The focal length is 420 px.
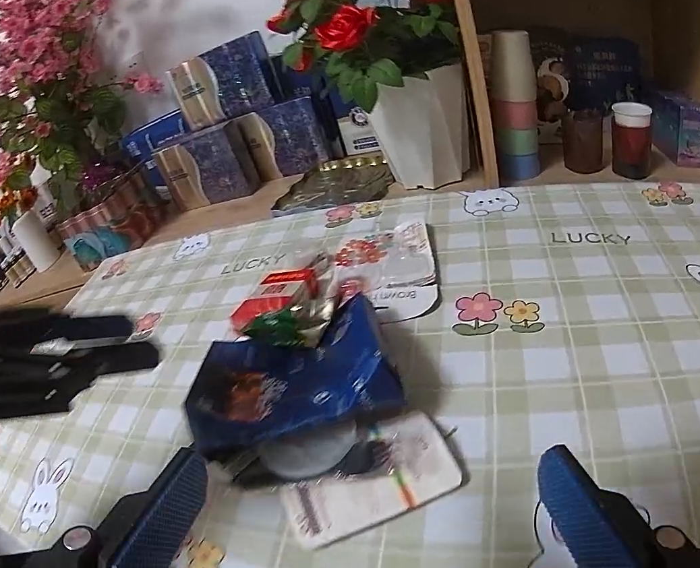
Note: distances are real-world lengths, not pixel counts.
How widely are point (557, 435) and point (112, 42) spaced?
1.29 m

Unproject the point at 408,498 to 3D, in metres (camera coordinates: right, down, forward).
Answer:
(0.034, 0.127, 0.223)

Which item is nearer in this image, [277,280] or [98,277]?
[277,280]

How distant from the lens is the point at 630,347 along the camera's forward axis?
0.27 metres

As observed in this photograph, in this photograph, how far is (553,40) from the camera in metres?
0.58

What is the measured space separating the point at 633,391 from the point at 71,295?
116.0cm

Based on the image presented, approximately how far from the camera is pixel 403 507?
22.0 cm

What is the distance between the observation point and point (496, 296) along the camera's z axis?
14.24 inches

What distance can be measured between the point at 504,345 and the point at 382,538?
0.18 metres

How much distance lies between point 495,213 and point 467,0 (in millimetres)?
281

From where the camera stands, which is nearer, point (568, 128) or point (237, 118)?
point (568, 128)

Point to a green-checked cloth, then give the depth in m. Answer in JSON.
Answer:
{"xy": [644, 336], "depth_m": 0.275}

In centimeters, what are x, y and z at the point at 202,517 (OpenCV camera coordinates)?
(-11.2, 16.7, 25.6)

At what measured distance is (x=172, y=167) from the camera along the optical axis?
0.86 m

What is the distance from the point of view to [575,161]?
57.7 centimetres

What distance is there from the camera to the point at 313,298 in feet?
1.39

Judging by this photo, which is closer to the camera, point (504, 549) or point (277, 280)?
point (504, 549)

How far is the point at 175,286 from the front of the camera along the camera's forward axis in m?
0.56
